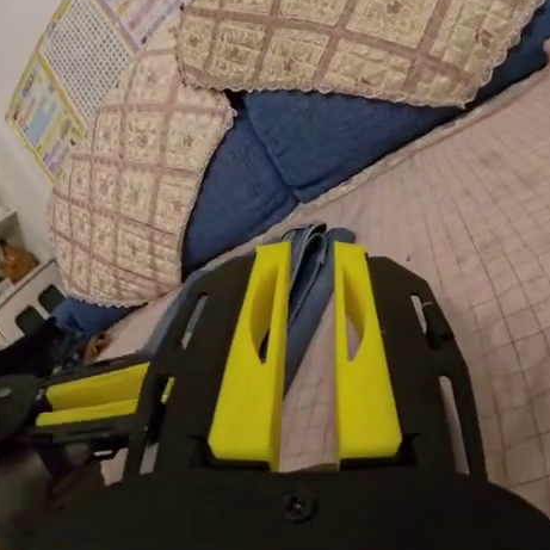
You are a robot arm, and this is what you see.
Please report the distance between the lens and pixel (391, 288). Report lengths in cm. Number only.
9.3
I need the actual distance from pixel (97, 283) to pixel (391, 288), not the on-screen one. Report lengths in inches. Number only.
44.3
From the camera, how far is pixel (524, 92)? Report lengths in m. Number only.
0.368
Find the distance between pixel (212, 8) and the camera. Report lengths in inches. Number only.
24.8
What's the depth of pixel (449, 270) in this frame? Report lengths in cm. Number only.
24.4
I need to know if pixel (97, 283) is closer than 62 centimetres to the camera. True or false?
False
